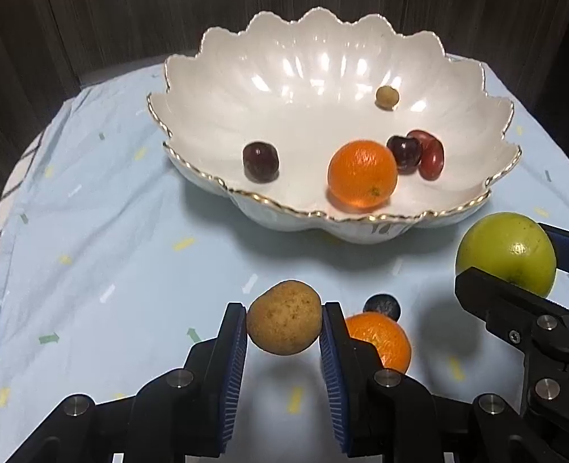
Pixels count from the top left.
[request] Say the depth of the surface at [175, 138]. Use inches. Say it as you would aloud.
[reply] nine inches
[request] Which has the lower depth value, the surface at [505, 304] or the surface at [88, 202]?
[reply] the surface at [505, 304]
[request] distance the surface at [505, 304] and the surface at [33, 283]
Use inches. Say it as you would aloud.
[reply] eleven inches
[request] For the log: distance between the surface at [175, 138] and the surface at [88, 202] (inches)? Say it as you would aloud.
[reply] four inches
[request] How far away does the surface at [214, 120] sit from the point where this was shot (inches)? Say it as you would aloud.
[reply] eleven inches
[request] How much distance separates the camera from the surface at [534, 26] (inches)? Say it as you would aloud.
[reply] twenty inches
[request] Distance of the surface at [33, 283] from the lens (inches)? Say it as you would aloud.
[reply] eight inches
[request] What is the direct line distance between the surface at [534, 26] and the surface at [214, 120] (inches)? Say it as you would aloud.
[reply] twenty-nine inches
